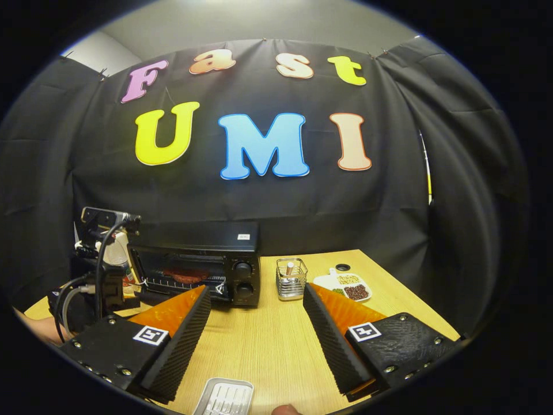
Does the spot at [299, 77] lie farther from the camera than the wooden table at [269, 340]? yes
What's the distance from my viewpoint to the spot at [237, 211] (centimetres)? approx. 69.4 centimetres
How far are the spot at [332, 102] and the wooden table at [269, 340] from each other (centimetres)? approx. 97.2 centimetres
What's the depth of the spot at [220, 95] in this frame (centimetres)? approx. 63.7 centimetres
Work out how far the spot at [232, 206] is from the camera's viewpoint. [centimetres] approx. 68.9 centimetres
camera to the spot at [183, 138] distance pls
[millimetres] approx. 633 millimetres
